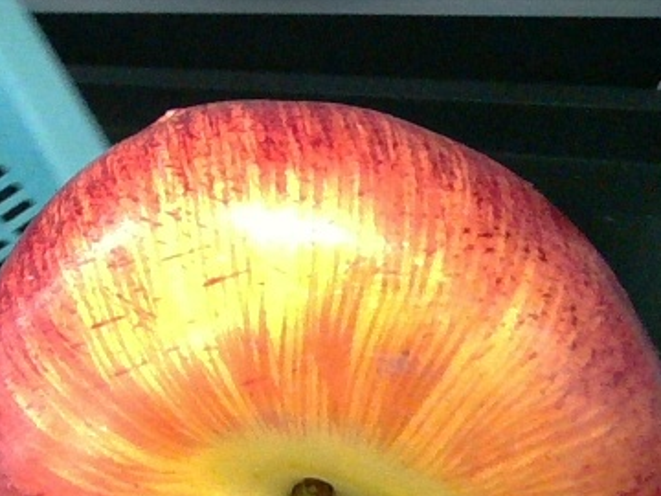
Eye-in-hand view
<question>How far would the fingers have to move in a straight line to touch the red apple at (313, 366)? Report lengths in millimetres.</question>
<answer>43 mm.</answer>
